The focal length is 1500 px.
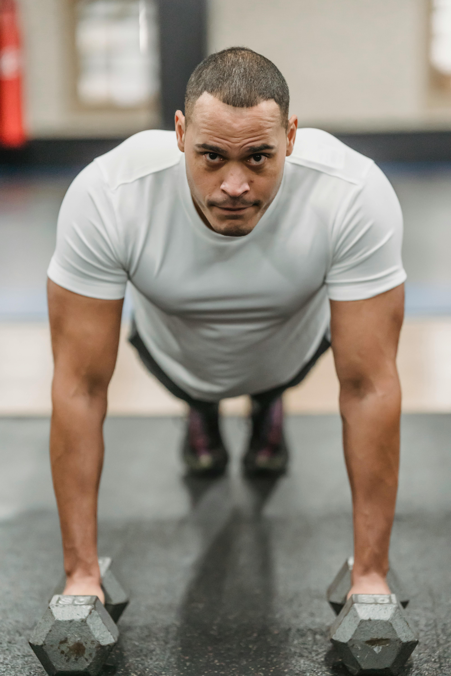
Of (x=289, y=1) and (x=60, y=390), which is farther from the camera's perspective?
(x=289, y=1)

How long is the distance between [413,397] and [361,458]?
2.30 meters

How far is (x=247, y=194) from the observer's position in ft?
6.78

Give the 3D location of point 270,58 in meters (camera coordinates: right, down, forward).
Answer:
(0.44, -2.70, 14.44)

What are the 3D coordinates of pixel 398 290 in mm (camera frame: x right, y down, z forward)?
(266, -73, 2307)

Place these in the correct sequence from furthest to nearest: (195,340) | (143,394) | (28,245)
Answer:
1. (28,245)
2. (143,394)
3. (195,340)

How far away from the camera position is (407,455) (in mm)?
3869

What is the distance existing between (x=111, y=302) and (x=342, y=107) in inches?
505

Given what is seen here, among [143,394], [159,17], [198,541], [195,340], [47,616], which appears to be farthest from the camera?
[159,17]

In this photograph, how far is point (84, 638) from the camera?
2.22 metres

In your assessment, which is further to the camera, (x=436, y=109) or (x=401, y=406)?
(x=436, y=109)

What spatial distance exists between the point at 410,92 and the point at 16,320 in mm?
9306

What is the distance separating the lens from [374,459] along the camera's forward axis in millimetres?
2375

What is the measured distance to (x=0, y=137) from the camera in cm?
1416

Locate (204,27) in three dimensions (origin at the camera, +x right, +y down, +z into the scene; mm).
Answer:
(-181, -2633, 12687)

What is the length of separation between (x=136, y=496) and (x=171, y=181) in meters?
1.35

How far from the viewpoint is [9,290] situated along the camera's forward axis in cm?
702

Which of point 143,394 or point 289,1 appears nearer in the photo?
point 143,394

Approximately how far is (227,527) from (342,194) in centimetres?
121

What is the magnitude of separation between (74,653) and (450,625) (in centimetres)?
69

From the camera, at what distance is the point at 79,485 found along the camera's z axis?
7.88 ft

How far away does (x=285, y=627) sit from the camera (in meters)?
2.58

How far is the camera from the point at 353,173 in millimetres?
2307
